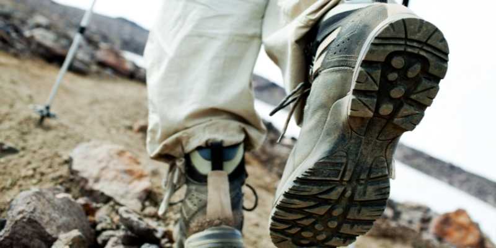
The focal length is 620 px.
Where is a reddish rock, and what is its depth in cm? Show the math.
Pixel: (111, 172)
Edge pixels: (74, 149), (147, 194)
Size in the image = √((147 - 74)² + (194 - 149)²) = 86 px
Real size ≈ 21.0 cm
Depth = focal length · real size / size in the image = 620 · 21.0 / 86 = 151.4 cm
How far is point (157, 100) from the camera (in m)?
1.179
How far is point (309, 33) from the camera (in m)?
1.055
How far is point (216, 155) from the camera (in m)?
1.123
